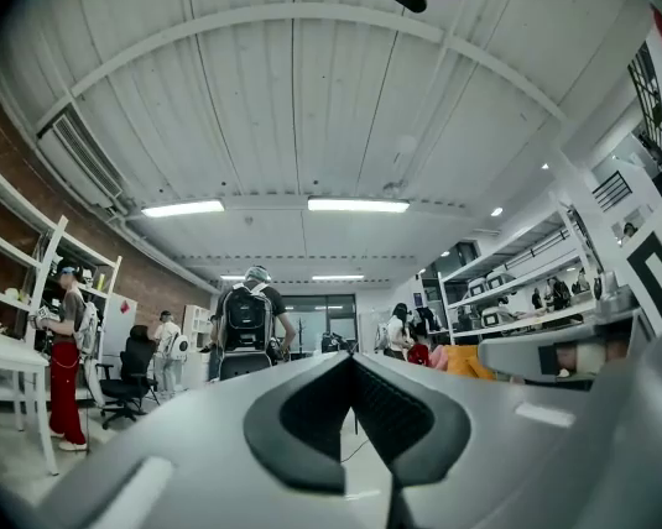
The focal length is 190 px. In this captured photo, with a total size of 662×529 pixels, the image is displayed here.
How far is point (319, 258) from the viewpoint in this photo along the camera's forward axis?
4234 mm

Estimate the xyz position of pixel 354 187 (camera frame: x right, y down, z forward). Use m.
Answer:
(0.296, -1.006, 2.291)

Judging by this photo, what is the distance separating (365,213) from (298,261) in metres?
2.08

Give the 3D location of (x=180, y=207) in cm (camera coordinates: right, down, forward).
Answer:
(-181.5, -67.0, 186.5)

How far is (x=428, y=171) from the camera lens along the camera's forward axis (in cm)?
198.4

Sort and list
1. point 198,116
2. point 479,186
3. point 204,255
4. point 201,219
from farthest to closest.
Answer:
point 204,255
point 201,219
point 479,186
point 198,116

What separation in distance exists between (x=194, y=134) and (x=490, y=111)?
3.00 meters

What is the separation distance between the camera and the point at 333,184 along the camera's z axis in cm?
224.5

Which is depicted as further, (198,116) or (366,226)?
(366,226)

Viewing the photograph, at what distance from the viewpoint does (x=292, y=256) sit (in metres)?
4.12

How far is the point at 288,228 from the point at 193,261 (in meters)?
2.81

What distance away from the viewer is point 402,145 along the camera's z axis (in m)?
1.40

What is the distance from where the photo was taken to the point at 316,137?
5.403 ft

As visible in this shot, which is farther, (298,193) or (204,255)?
(204,255)

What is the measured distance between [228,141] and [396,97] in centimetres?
168.4

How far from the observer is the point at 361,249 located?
390.8 cm

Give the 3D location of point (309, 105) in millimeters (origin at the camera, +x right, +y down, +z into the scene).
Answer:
(-210, -1396, 1337)

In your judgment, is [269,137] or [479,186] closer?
[269,137]

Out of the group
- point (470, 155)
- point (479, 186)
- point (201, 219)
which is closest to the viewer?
point (470, 155)

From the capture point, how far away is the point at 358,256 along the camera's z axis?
165.91 inches

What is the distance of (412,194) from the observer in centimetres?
238.9

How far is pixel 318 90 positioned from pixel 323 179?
1.04 m

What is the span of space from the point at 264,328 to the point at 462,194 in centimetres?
304.5
